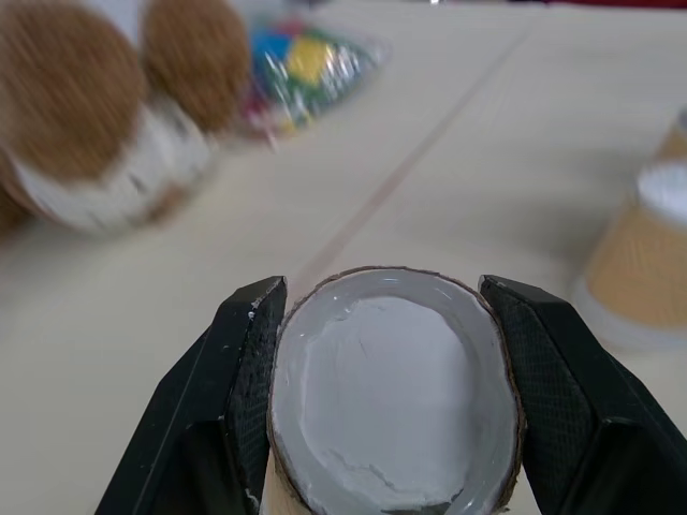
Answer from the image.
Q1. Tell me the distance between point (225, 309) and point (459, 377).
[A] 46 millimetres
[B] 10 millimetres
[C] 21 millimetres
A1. [A]

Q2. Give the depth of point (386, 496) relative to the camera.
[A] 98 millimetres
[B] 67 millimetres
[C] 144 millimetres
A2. [B]

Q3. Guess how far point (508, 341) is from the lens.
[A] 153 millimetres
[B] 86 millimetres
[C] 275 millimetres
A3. [B]

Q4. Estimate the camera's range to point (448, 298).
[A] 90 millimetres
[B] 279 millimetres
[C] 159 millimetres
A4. [A]

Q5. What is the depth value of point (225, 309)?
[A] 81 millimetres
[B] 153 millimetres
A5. [A]

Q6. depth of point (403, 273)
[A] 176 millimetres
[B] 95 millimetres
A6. [B]

